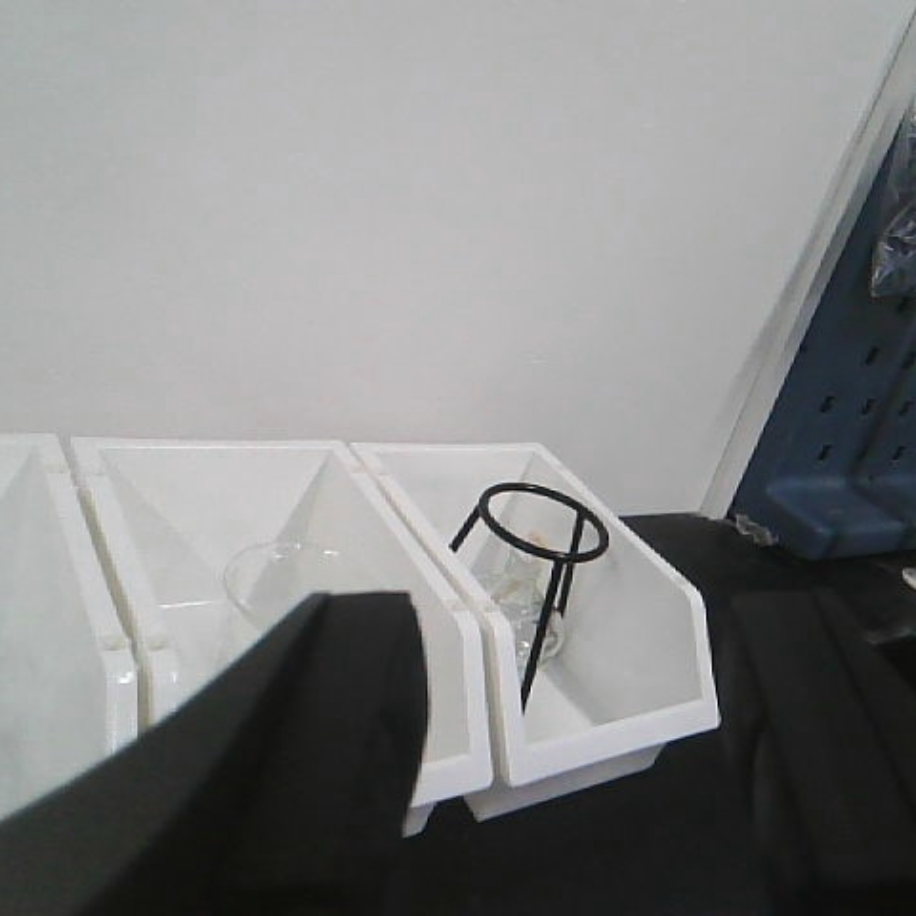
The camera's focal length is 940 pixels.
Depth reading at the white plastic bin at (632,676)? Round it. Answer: approximately 0.57m
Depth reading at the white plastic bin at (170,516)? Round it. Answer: approximately 0.53m
